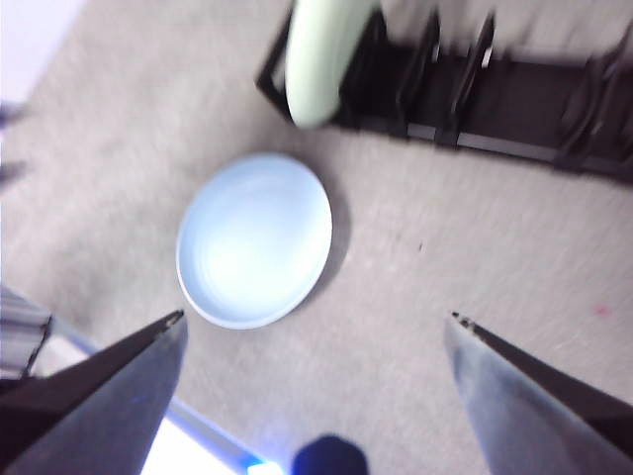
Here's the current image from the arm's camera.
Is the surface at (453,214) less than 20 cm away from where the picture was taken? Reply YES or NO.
NO.
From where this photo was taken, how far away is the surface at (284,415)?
0.449 m.
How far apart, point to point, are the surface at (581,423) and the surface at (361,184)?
0.427 m.
